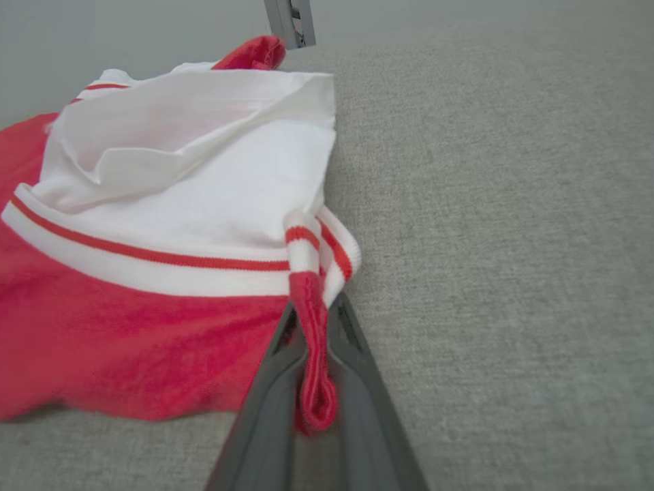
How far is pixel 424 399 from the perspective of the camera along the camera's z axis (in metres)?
0.086

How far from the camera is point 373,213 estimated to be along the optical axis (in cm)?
13.0

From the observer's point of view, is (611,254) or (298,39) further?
(298,39)

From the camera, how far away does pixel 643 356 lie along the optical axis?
8.6 centimetres

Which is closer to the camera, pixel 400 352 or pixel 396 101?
pixel 400 352

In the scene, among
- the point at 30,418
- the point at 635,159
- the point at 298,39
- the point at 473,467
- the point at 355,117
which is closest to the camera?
the point at 473,467

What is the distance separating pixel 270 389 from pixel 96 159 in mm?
133

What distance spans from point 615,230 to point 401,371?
3.40 inches

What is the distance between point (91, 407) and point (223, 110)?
0.416ft

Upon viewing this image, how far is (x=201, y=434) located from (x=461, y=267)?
3.63 inches

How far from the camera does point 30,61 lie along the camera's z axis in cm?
56.4

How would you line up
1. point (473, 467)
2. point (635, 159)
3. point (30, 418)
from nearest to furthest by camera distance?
point (473, 467)
point (30, 418)
point (635, 159)

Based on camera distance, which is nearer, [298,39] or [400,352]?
[400,352]

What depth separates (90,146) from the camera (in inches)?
5.55

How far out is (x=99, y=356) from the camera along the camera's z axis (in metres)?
0.099

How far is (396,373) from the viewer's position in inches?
3.56

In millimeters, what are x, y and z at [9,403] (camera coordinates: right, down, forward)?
(-101, 50, 96)

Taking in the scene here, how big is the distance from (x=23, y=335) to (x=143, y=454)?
0.216 ft

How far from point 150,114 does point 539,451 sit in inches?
7.06

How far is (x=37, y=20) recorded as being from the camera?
522 millimetres

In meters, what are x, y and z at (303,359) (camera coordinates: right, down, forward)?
(-0.006, 0.026, 0.075)

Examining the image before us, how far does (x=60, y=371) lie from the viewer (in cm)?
9.8

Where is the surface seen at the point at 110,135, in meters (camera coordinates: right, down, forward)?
(-0.093, -0.047, 0.143)
